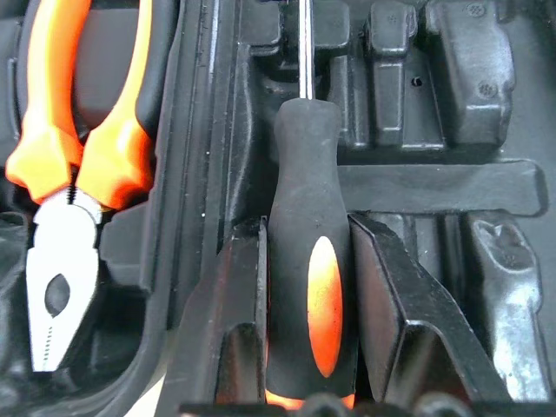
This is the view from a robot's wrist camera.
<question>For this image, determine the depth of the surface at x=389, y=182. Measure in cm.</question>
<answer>Its depth is about 11.0 cm.</answer>
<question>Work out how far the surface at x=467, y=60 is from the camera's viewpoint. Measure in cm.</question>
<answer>The depth is 10.3 cm.</answer>
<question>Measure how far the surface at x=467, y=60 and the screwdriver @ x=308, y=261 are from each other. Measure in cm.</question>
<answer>Around 8.1 cm, point to point.</answer>
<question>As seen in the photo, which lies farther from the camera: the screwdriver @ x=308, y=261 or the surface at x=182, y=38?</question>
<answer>The surface at x=182, y=38 is more distant.</answer>
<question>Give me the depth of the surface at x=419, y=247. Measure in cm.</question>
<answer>Approximately 10.2 cm.</answer>
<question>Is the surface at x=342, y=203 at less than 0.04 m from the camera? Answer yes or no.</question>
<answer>No.</answer>
